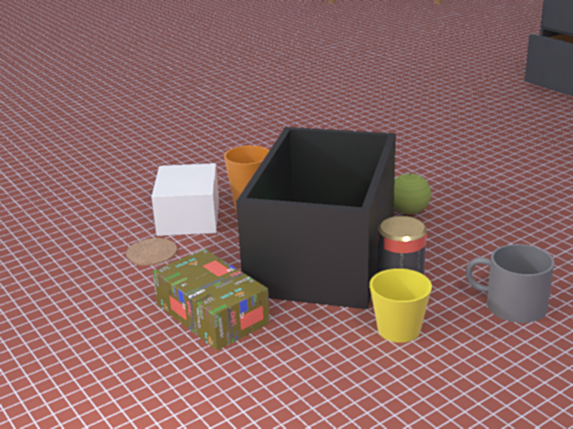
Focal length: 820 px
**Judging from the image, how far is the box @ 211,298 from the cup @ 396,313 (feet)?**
approximately 0.9 feet

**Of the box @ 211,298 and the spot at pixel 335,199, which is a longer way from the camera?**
the spot at pixel 335,199

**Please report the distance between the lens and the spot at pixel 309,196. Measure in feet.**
approximately 5.0 feet

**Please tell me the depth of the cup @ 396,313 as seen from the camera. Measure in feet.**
approximately 3.8 feet

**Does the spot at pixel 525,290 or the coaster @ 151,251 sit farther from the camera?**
the coaster @ 151,251

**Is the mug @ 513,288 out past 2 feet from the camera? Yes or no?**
yes

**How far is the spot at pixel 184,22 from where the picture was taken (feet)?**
approximately 9.2 feet

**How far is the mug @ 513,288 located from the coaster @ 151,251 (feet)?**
approximately 2.0 feet

